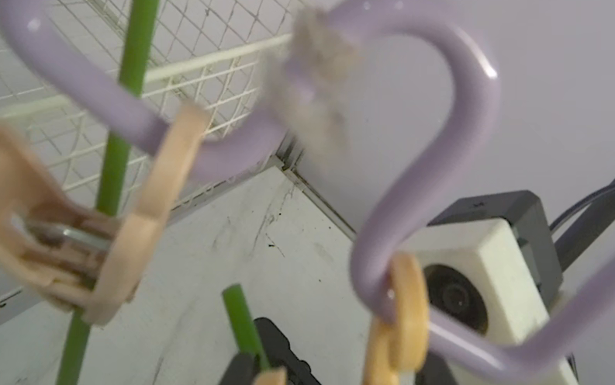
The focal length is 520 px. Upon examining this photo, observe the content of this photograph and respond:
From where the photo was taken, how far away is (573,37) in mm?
546

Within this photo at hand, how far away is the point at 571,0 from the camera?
533 mm

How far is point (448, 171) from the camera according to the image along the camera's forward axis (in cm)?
8.3

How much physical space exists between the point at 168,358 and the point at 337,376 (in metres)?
0.179

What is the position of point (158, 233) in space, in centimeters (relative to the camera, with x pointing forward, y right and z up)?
(8.7, -2.3, -0.5)

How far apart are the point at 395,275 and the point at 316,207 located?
67.0 centimetres

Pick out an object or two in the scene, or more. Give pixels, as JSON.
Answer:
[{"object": "peach clip", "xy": [59, 225]}]

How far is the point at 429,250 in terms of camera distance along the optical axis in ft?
0.476

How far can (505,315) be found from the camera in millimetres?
137

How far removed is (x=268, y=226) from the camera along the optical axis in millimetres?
695

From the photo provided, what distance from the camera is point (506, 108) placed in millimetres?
617

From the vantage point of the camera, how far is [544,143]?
60.6cm

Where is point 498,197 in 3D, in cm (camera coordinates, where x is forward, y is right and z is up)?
(16.4, 6.1, -0.1)
